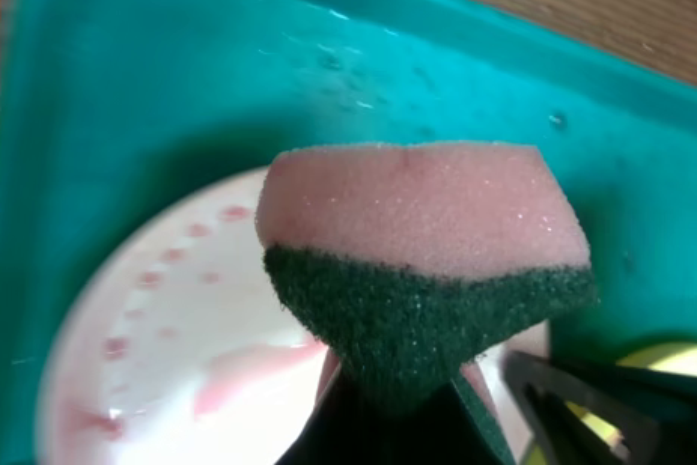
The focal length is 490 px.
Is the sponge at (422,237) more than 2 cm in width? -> Yes
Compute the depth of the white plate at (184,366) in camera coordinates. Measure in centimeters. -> About 18.0 cm
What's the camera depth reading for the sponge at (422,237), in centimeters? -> About 7.6 cm
